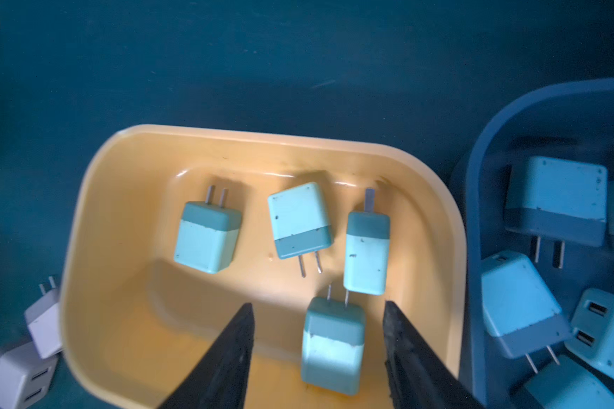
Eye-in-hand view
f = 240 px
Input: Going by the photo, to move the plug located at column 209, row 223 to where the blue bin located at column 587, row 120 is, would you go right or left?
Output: Right.
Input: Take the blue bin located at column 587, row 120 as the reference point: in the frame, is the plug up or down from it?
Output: Down.
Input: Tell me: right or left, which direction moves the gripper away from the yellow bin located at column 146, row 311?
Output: Right.
